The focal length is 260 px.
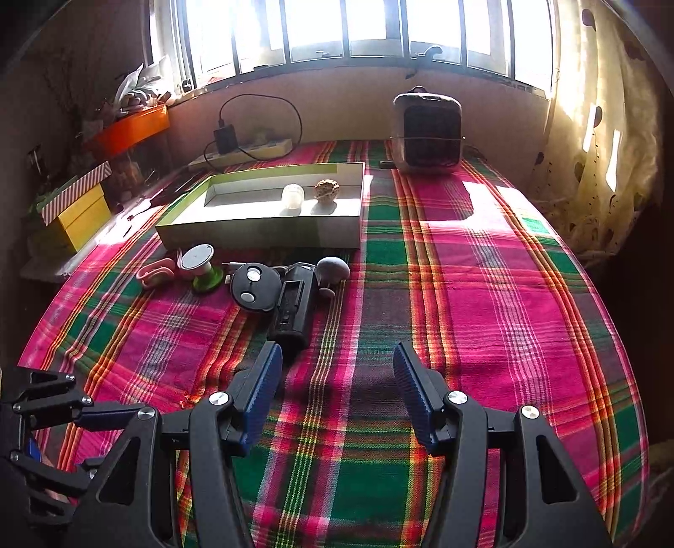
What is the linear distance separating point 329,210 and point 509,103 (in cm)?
59.0

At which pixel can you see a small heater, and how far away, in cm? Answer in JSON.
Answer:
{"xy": [428, 135], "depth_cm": 32.5}

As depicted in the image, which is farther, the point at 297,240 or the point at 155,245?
the point at 155,245

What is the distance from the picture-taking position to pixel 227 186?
36.6 centimetres

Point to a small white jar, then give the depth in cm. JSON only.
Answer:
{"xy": [293, 196], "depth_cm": 30.0}

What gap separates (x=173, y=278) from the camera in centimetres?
23.2

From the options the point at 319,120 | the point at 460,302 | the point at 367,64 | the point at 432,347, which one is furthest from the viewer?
the point at 319,120

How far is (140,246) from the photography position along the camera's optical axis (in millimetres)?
301

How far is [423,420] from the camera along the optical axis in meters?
0.074

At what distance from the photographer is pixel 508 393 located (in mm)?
127

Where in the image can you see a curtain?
[598,148]

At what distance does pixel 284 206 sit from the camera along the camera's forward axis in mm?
316

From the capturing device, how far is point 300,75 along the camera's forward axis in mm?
468

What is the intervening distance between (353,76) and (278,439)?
0.661m

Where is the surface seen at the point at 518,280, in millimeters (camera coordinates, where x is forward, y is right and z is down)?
(196, 169, -2)

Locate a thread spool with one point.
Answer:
[201, 264]

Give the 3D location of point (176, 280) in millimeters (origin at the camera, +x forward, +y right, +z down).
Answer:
(235, -166, -3)

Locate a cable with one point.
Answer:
[220, 119]

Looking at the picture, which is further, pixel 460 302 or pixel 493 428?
pixel 460 302

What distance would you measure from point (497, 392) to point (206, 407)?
159mm

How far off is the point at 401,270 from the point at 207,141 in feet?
2.238

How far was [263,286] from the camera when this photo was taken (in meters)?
0.196
